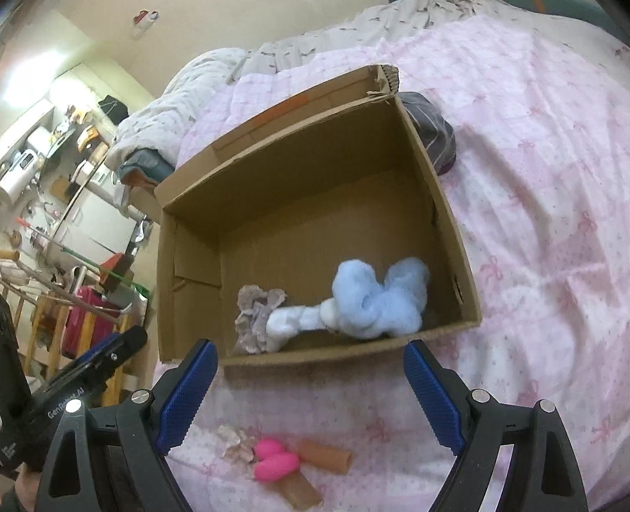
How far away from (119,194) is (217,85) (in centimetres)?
53.8

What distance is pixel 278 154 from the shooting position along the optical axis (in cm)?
22.9

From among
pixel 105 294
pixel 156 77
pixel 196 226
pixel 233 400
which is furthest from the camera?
pixel 105 294

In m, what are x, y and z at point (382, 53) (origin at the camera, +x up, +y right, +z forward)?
(0.544, 0.179, 0.524)

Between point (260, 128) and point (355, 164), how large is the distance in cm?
20.0

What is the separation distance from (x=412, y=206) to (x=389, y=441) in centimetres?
22.0

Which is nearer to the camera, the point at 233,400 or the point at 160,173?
the point at 233,400

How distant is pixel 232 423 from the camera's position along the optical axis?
23.5cm

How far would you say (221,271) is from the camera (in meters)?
0.34

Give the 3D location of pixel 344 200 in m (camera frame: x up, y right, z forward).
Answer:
(0.062, 0.033, 0.286)

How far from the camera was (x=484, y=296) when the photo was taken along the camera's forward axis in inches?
7.70

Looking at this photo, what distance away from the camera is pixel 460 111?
11.64 inches

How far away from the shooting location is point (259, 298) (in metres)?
0.28

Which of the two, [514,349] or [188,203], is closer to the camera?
[514,349]

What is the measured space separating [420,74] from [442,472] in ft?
1.97

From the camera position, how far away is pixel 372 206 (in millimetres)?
270

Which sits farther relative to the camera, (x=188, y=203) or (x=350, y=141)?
(x=188, y=203)

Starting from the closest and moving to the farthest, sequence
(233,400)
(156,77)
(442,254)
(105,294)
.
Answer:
1. (442,254)
2. (233,400)
3. (156,77)
4. (105,294)

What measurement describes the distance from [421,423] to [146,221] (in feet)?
8.62

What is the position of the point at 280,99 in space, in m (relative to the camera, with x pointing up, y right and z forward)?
(0.448, -0.096, 0.646)

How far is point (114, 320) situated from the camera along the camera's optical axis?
3.899 ft

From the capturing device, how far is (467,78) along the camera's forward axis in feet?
1.08

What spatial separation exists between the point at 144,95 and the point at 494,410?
4.05m
